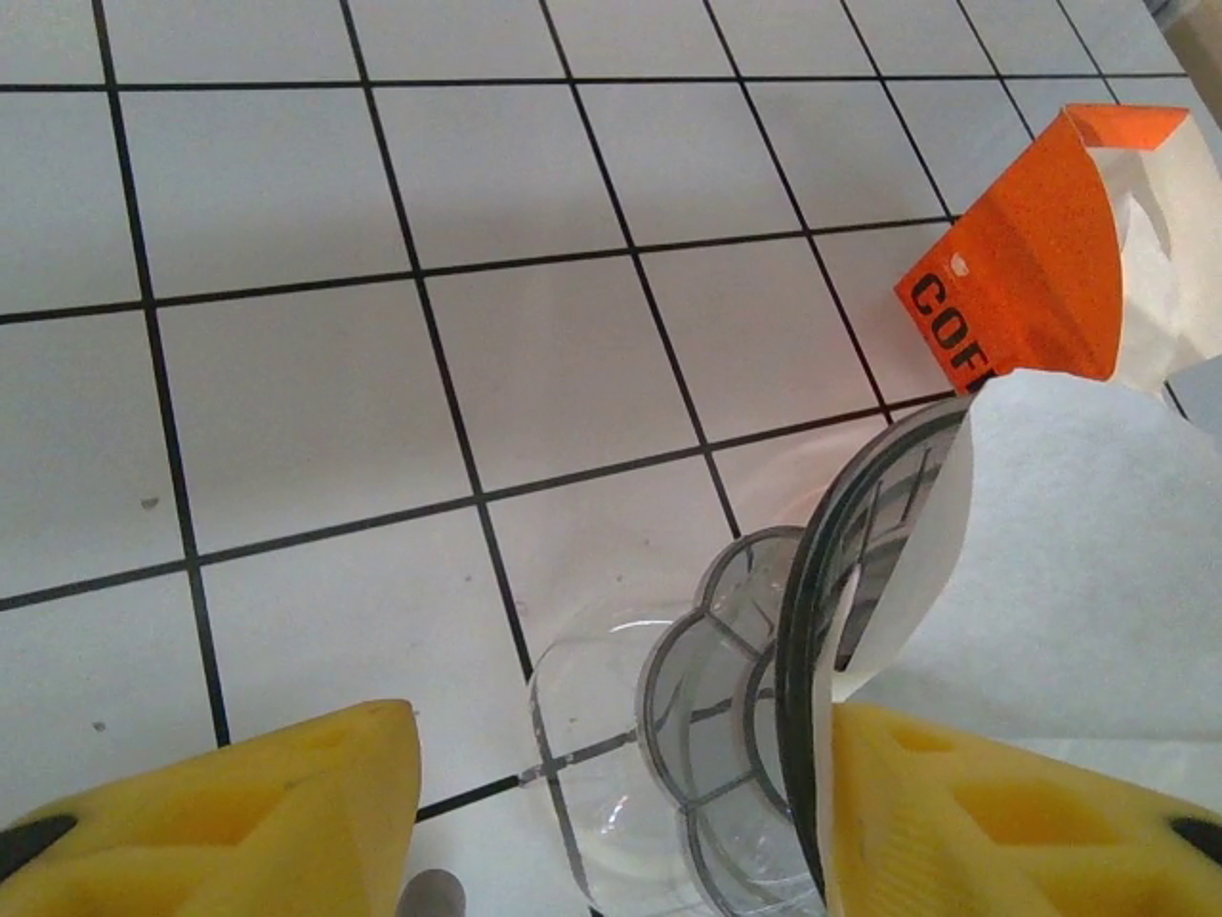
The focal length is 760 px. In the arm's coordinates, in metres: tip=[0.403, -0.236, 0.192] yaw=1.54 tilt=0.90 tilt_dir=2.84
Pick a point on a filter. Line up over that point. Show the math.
Filter: pixel (1089, 554)
Spot straight below the gripper: (444, 765)
Error right in the image ≈ 0.085 m
Error up in the image ≈ 0.031 m
Image right, in the arm's axes = (cos(yaw), sin(yaw)) = (cos(1.54), sin(1.54)) = (0.031, 1.000)
Image up, in the arm's axes = (-sin(yaw), cos(yaw)) = (-1.000, 0.031)
Move = error right × image right + error up × image up = 0.085 × (0.031, 1.000) + 0.031 × (-1.000, 0.031) = (-0.028, 0.086) m
Target = tip + move = (0.403, -0.236) + (-0.028, 0.086) = (0.375, -0.150) m
Length of the move = √((-0.028)² + 0.086²) = 0.090 m
Already lined up (within 0.02 m)? 0.090 ≥ 0.02, so no
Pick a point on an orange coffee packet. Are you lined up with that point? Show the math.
Orange coffee packet: pixel (1022, 258)
Spot straight below the gripper: (444, 765)
Error right in the image ≈ 0.210 m
Error up in the image ≈ 0.194 m
Image right, in the arm's axes = (cos(yaw), sin(yaw)) = (cos(1.54), sin(1.54)) = (0.031, 1.000)
Image up, in the arm's axes = (-sin(yaw), cos(yaw)) = (-1.000, 0.031)
Move = error right × image right + error up × image up = 0.210 × (0.031, 1.000) + 0.194 × (-1.000, 0.031) = (-0.187, 0.216) m
Target = tip + move = (0.403, -0.236) + (-0.187, 0.216) = (0.216, -0.020) m
Length of the move = √((-0.187)² + 0.216²) = 0.286 m
Lined up (within 0.02 m)? 0.286 ≥ 0.02, so no
